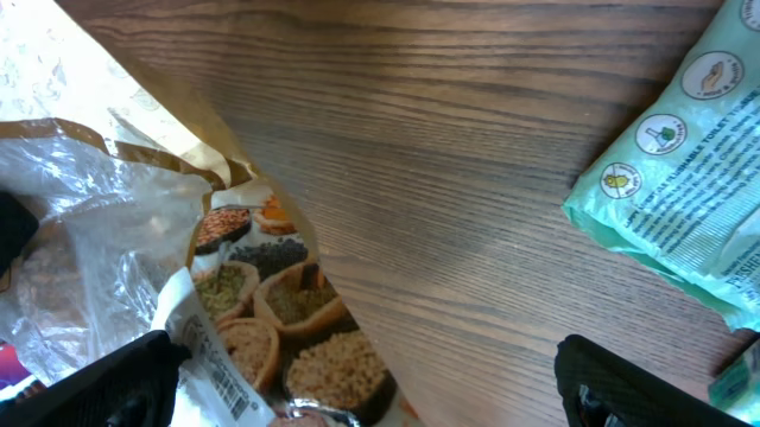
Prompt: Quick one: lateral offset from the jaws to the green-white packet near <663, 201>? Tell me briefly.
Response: Should be 9.4 cm to the right.

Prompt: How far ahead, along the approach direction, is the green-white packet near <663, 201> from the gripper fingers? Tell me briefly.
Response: About 4.5 cm, forward only.

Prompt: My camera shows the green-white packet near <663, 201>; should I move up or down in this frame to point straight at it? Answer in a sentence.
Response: It's up.

